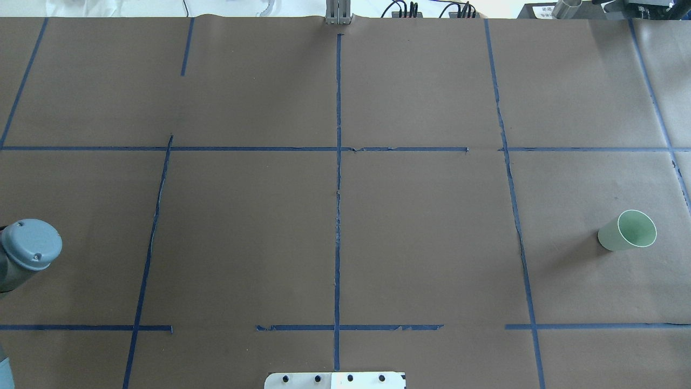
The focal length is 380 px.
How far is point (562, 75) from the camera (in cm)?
98.1
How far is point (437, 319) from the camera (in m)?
0.77
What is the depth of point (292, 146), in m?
0.90
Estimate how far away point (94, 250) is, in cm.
80.4
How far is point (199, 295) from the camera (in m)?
0.77
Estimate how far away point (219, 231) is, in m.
0.82
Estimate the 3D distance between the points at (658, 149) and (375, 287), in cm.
75.4
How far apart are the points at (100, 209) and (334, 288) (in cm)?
54.8
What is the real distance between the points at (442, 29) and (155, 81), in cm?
77.0
